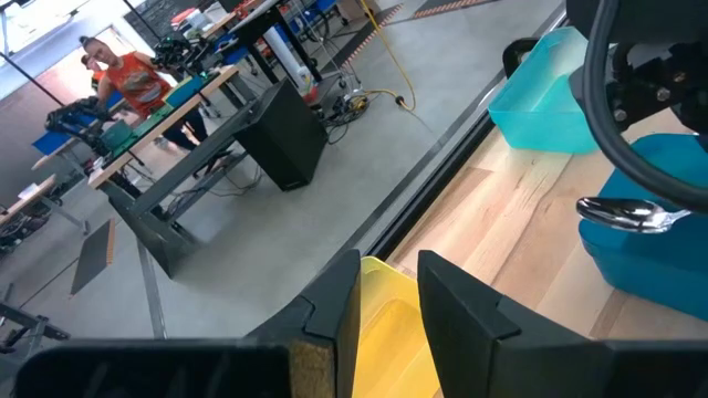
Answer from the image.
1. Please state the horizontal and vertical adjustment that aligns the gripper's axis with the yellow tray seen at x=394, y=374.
Right 2.5 centimetres, then down 21.8 centimetres
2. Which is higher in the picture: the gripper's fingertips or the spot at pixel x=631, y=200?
The spot at pixel x=631, y=200
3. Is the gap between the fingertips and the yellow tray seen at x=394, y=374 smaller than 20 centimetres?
No
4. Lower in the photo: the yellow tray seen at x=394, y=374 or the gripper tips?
The yellow tray seen at x=394, y=374
